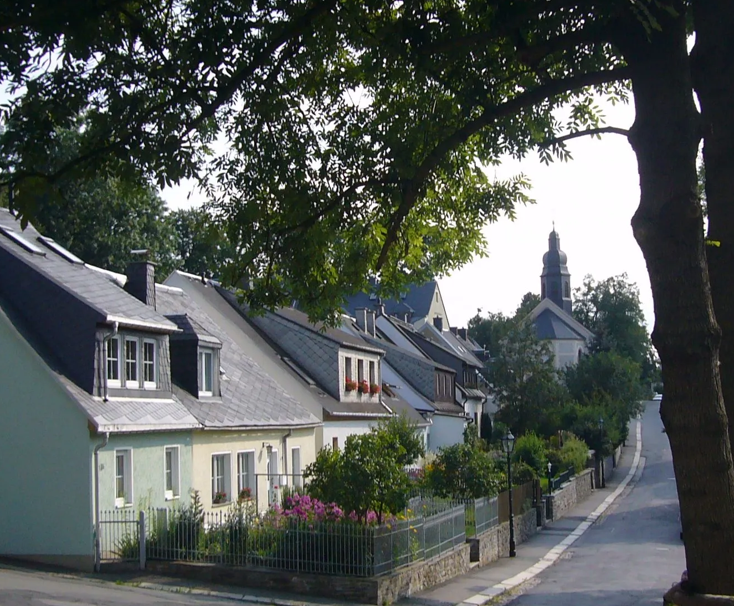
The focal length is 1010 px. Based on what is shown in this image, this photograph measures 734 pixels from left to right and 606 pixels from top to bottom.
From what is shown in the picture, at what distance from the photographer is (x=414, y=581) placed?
21.2m

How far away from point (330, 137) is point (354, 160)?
0.47 meters

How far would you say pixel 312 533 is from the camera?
2001 cm

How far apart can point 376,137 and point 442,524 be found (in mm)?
14807

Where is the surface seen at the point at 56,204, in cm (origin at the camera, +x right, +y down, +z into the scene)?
(-241, -77, 781)

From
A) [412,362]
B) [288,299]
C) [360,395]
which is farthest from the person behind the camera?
[412,362]

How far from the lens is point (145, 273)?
2781 cm

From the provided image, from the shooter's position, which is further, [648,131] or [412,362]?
[412,362]

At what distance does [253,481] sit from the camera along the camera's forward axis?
94.0 ft

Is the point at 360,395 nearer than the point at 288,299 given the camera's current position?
No

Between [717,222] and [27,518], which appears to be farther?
[27,518]

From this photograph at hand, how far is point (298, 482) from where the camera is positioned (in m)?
32.4

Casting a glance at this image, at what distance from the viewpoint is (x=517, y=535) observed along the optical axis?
32939 mm

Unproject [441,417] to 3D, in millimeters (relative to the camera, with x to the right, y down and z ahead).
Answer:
(4231, 6510, 57450)

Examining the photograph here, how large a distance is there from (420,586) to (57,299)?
1015 centimetres

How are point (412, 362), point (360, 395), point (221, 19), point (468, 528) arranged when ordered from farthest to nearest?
1. point (412, 362)
2. point (360, 395)
3. point (468, 528)
4. point (221, 19)

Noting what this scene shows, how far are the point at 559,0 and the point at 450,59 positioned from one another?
159 cm

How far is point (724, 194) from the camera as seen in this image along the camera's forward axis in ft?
25.7

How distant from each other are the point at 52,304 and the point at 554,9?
54.7 feet

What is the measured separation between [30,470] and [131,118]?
1395cm

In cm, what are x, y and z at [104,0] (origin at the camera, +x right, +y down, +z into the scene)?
(-206, -237, 785)

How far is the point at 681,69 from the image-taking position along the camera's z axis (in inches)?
291

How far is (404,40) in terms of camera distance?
905 cm
